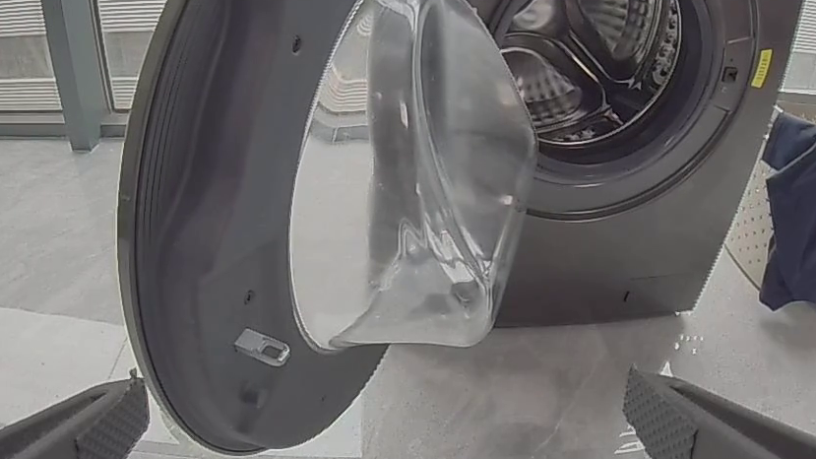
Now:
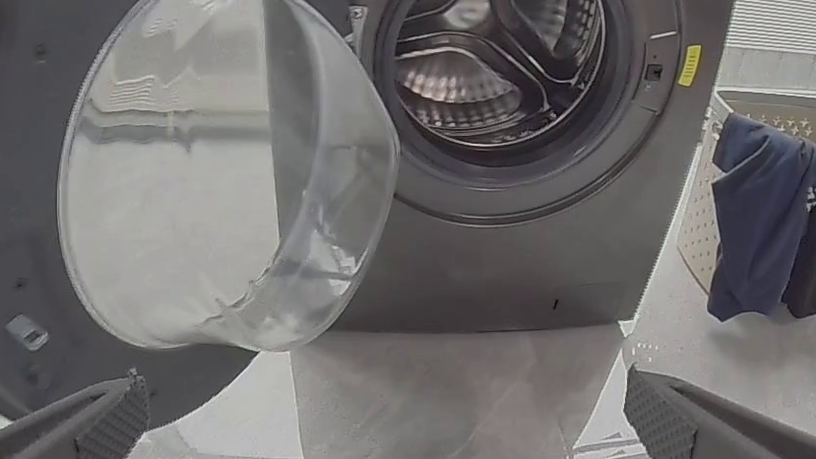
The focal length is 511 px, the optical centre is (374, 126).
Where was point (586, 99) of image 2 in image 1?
[662, 99]
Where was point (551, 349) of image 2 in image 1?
[620, 340]
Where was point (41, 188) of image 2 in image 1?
[281, 192]
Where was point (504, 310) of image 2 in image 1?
[577, 303]
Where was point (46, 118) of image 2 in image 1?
[293, 117]
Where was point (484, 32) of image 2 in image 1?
[550, 32]
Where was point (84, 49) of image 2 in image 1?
[322, 44]
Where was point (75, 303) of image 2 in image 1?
[289, 313]
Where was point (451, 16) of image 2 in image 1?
[521, 17]
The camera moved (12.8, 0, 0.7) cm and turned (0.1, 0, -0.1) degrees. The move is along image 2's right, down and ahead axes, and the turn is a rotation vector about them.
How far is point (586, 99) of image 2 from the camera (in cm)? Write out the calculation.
In image 1: (662, 99)
Lens distortion: too large to triangulate
Estimated depth ≈ 68.8 cm
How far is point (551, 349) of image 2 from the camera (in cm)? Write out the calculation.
In image 1: (620, 340)
Lens distortion: too large to triangulate
Estimated depth ≈ 77.6 cm
